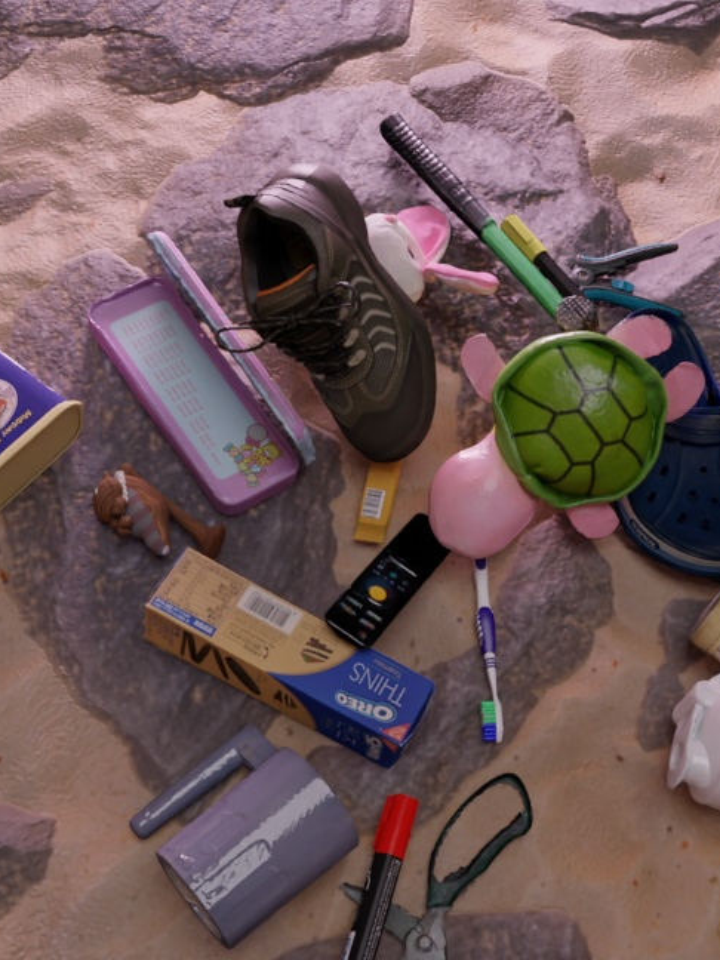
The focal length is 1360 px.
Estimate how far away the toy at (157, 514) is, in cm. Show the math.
Edge pixels: (99, 480), (216, 557)
Physical span parallel to the image plane ≈ 10.3 cm
Span in the image = √((216 − 99)² + (557 − 480)²) = 140 px
Distance from the camera = focal length × physical span / span in the image = 1360 × 10.3 / 140 = 100.1 cm
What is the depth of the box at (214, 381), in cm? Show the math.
Edge pixels: (128, 286), (278, 493)
Physical span parallel to the image plane ≈ 19.6 cm
Span in the image = √((278 − 128)² + (493 − 286)²) = 256 px
Distance from the camera = focal length × physical span / span in the image = 1360 × 19.6 / 256 = 104.1 cm
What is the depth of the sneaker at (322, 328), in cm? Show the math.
Edge pixels: (262, 186), (410, 454)
Physical span parallel to the image plane ≈ 22.4 cm
Span in the image = √((410 − 262)² + (454 − 186)²) = 306 px
Distance from the camera = focal length × physical span / span in the image = 1360 × 22.4 / 306 = 99.6 cm
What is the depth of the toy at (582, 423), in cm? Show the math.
Edge pixels: (466, 375), (705, 375)
Physical span parallel to the image plane ≈ 18.2 cm
Span in the image = 705 − 466 = 239 px
Distance from the camera = focal length × physical span / span in the image = 1360 × 18.2 / 239 = 103.6 cm
